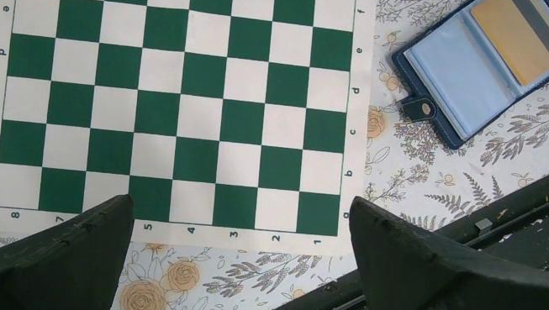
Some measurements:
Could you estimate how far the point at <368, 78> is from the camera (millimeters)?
About 335 millimeters.

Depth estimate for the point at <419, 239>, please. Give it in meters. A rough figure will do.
About 0.10 meters.

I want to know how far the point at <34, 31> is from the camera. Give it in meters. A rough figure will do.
About 0.29 meters.

